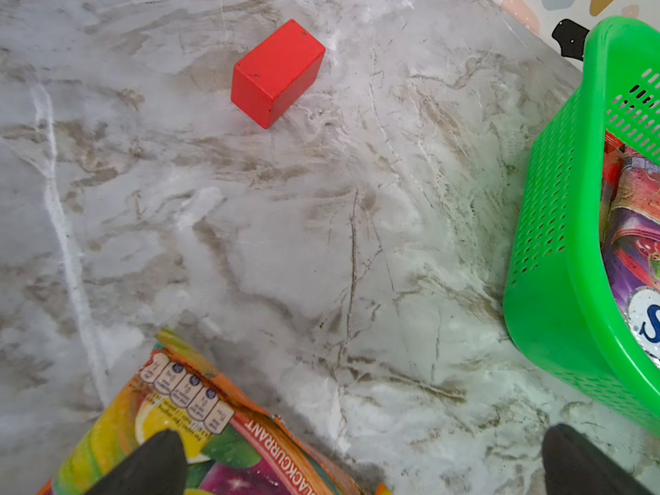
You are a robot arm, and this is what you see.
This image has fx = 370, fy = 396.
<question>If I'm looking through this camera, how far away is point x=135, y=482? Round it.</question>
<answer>3 in from the camera.</answer>
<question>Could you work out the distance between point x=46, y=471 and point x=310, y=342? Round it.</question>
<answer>4 in</answer>
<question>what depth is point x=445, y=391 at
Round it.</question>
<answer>Roughly 8 in.</answer>
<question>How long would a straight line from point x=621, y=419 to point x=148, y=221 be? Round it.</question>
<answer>That's roughly 13 in.</answer>
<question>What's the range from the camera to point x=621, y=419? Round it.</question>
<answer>Approximately 10 in.</answer>
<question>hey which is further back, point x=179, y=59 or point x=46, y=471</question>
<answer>Point x=179, y=59 lies farther out.</answer>
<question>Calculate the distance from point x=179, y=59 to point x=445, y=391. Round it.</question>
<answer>My estimate is 10 in.</answer>
